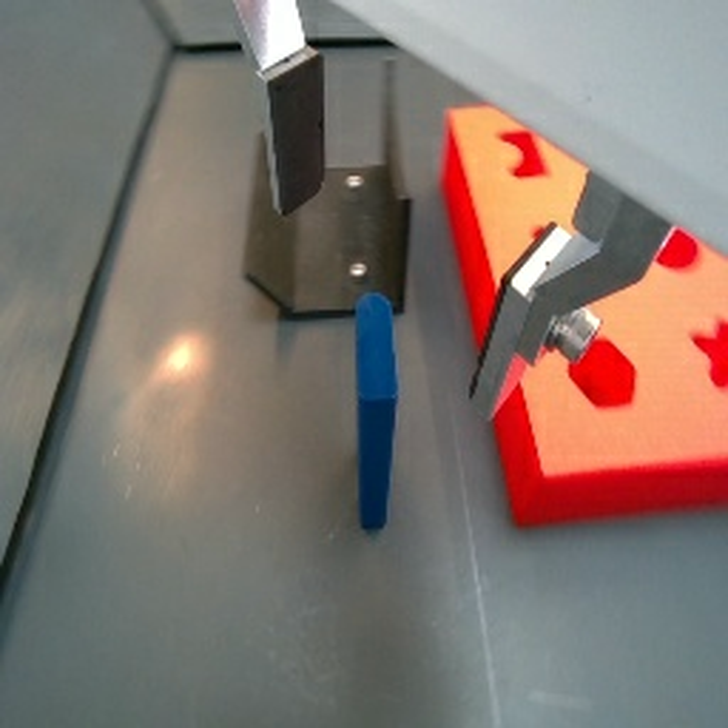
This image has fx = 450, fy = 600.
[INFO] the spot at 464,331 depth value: 30.5 cm
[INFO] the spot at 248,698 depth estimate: 21.0 cm
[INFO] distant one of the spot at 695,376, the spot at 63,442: The spot at 63,442
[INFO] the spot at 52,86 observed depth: 35.0 cm
